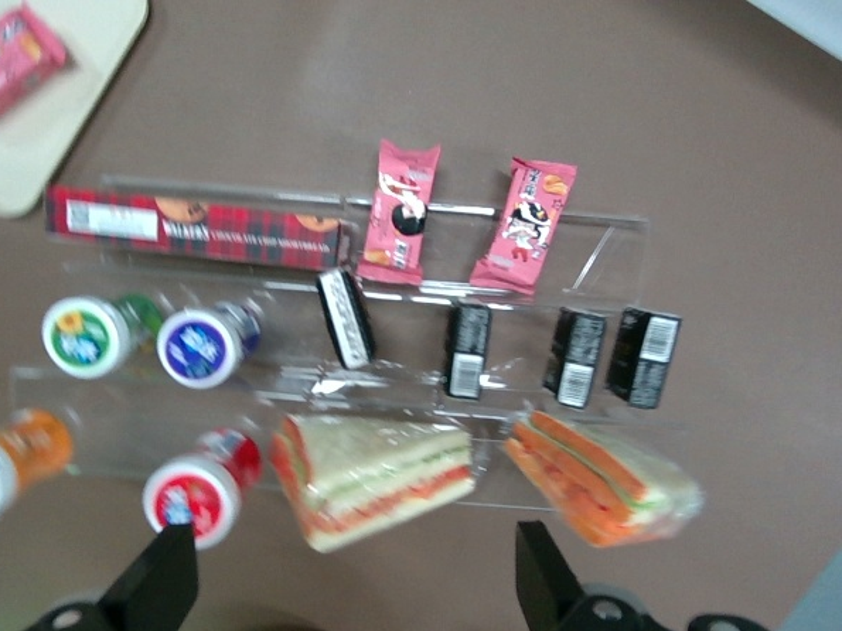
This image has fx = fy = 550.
Q: Moving forward 20 centimeters along where it's aimed, does the hand stay short of the pink snack packet at (406, 173)?
A: yes
Q: Up or down, in the image from the gripper's camera, to point the fingers at the pink snack packet at (406, 173)?
A: up
Q: Forward distance along the gripper's pointing direction, fingertips to the sandwich at (355, 474)?
A: 16.7 centimeters
Q: What is the lateral distance, with direction, from the gripper tips to the sandwich at (355, 474)?
A: left: 1.5 centimeters
Q: How far must I translate sideways so my jaws align with the pink snack packet at (406, 173)?
A: right: 1.8 centimeters
